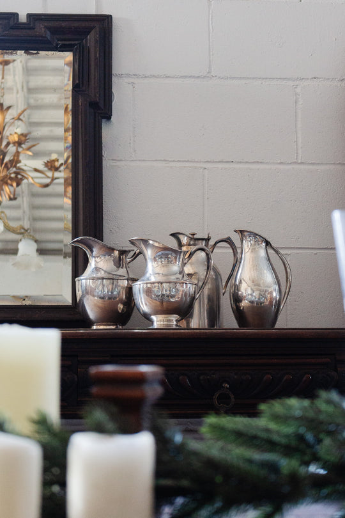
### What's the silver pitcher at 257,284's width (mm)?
Something like 154 millimeters.

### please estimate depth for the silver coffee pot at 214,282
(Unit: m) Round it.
2.36 meters, roughly.

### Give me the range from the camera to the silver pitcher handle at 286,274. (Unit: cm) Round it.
Approximately 236 centimeters.

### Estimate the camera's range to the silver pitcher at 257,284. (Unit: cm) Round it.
Maybe 228 centimeters.

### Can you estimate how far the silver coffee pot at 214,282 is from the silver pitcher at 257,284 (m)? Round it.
About 0.13 meters apart.

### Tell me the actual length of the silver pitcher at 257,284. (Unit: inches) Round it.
10 inches end to end.

